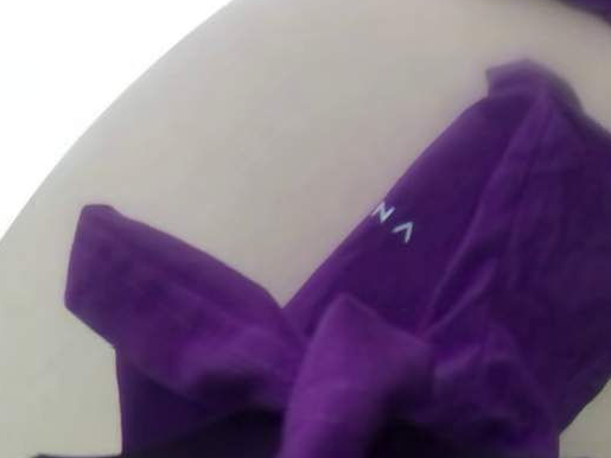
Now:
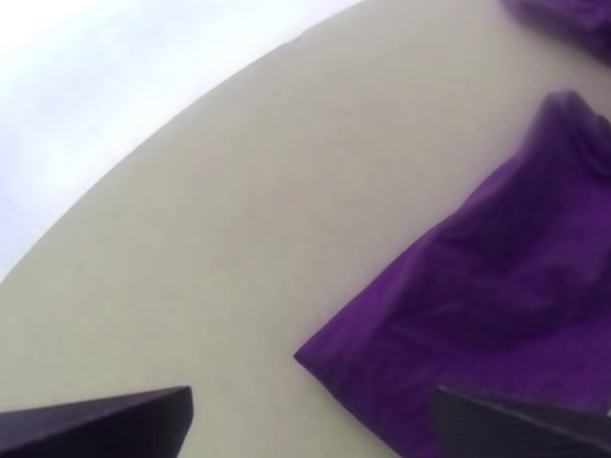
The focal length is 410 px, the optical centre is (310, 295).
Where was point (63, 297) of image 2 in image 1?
out of view
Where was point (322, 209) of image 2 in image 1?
[226, 219]
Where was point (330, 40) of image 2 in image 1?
[238, 19]
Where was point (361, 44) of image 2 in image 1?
[272, 17]
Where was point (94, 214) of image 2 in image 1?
[13, 252]
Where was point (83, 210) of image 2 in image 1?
[4, 249]
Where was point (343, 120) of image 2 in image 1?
[249, 109]
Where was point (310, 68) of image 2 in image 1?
[214, 54]
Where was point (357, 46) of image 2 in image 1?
[267, 20]
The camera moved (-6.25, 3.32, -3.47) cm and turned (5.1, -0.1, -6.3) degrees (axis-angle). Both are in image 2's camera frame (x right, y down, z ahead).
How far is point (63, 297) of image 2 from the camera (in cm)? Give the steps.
Same point in image 1: out of view, so can't triangulate
Depth ≈ 31.1 cm
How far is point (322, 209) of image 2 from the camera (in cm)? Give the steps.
Same point in image 1: (226, 219)
Lens distortion: small
Without the rotation = (226, 219) rotated by (-5.1, 0.1, 6.3) degrees = (235, 248)
Disparity in x = 235 − 322 = -87 px
Pixels from centre = 235 − 310 = -75 px
Depth = (focal length × move right − pixels from centre × move ahead) ÷ disparity = (410 × (-6.25) − (-75) × (-3.47)) ÷ (-87) = (-2562.5 − 260.25) ÷ (-87) = -2822.75 ÷ (-87) = 32.4 cm
